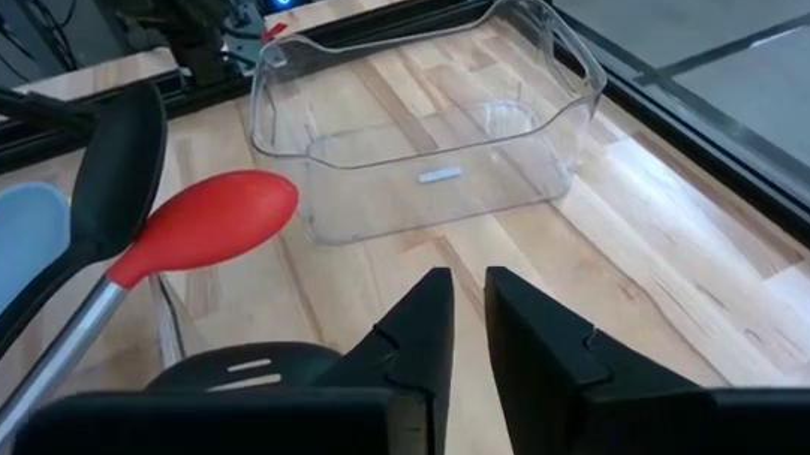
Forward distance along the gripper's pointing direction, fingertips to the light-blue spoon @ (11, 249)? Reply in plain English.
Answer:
For the fingertips to be even with the light-blue spoon @ (11, 249), the arm must advance 15.0cm.
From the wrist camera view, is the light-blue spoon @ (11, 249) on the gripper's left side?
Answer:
Yes.
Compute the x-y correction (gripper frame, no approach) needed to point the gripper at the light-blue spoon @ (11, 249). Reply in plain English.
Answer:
To center the light-blue spoon @ (11, 249) on the tool axis, the gripper moves 24.8cm left and 6.1cm down.
